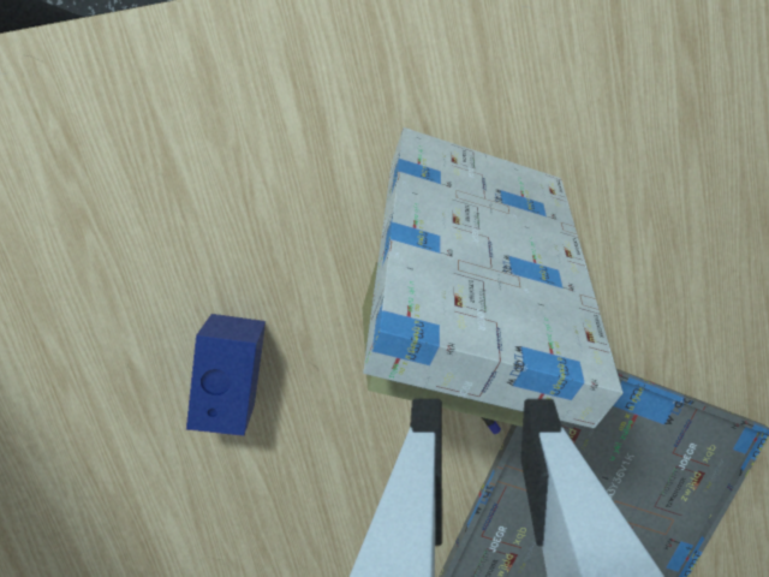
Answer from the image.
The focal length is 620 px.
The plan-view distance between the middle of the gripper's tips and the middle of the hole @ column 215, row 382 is 0.155 meters.
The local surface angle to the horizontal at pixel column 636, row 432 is 0 deg.
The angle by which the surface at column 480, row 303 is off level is 64 deg.
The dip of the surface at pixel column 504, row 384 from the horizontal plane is 26 deg.
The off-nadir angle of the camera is 15 deg.
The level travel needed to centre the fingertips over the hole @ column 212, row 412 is 0.172 meters.
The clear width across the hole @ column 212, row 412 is 0.007 meters.
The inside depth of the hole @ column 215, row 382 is 0.004 meters.
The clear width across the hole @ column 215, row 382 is 0.019 meters.
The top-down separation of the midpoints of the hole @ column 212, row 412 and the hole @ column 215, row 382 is 0.022 meters.
